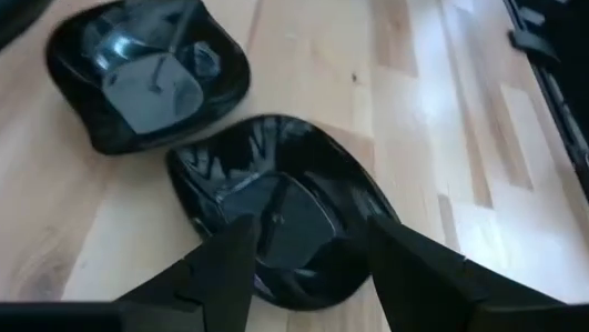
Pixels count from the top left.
Comparing how far the spot at pixel x=426, y=171 and the spot at pixel x=151, y=240 are from the camera, the nearer is the spot at pixel x=151, y=240.
From the viewpoint of this photo, the spot at pixel x=398, y=177 is 222 millimeters away.
The distance from the camera to the spot at pixel x=494, y=158 comes out to 267 millimeters.
The spot at pixel x=11, y=281 appears at a camera distance of 125 millimeters.
By my estimate, the spot at pixel x=321, y=252 is 156 millimeters from the camera.
